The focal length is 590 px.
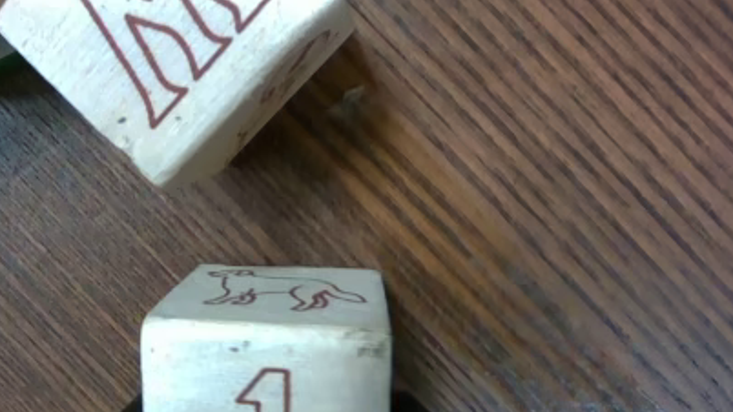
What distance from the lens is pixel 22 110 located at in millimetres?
94

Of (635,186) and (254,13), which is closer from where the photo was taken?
(254,13)

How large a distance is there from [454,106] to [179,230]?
0.161 ft

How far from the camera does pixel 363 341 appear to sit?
2.90 inches

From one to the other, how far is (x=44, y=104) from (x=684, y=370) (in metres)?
0.11

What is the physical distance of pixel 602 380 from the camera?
101 mm

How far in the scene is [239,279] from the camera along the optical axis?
9.0cm

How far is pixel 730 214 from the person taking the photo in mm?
96

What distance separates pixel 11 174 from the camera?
3.77 inches

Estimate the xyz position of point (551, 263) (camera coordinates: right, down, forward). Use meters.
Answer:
(0.028, 0.009, 0.098)

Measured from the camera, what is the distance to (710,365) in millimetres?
100

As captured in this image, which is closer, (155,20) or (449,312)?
(155,20)

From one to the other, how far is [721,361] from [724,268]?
15mm

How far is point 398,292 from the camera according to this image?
0.323 ft

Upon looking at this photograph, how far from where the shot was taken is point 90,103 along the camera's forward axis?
2.51 inches

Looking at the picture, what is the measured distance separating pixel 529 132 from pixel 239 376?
0.06 m

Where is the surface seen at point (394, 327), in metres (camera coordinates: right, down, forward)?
(0.004, 0.020, 0.100)

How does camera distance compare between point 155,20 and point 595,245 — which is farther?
point 595,245

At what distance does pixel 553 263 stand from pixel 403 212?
0.02 metres

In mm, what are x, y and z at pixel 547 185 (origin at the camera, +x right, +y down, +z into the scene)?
(27, -3, 96)
